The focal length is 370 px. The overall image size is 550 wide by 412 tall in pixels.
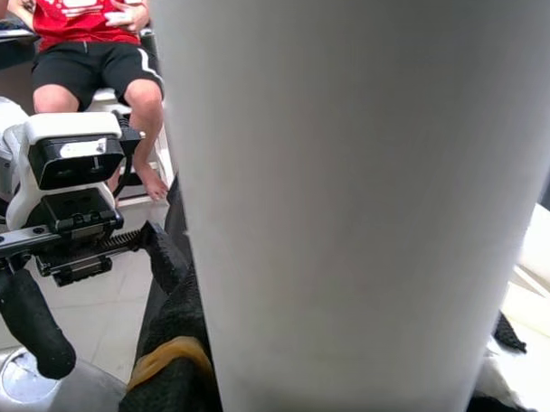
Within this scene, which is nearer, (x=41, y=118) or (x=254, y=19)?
(x=254, y=19)

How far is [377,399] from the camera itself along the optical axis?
0.201 ft

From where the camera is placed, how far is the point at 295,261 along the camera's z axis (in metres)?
0.05

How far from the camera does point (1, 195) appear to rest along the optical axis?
0.28 metres

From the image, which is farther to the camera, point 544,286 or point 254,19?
point 544,286

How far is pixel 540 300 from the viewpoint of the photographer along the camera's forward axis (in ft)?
0.91

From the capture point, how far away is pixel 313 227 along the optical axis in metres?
0.05

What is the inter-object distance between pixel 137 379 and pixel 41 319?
0.17 m

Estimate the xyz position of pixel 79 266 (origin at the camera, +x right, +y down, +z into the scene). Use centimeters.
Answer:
(-12.0, 3.8, 22.6)

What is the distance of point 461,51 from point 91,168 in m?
0.21

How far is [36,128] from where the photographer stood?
186 mm

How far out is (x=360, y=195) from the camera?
0.145 feet

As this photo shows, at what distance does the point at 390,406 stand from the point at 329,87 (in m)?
0.05

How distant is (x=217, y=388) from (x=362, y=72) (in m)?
0.06

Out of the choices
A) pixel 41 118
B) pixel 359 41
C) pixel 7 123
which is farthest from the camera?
pixel 7 123

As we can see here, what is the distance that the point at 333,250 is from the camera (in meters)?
0.05

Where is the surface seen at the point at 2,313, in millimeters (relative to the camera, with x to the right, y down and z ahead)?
(-144, 57, 195)

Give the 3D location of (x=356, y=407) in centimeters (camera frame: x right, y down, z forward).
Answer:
(1.4, 3.5, 6.3)

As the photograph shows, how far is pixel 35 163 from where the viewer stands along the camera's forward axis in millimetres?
193

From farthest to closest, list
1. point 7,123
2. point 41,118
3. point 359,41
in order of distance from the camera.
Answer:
point 7,123 > point 41,118 > point 359,41

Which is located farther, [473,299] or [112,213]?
[112,213]

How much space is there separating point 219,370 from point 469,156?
5.3cm

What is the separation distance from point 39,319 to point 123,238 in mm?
68
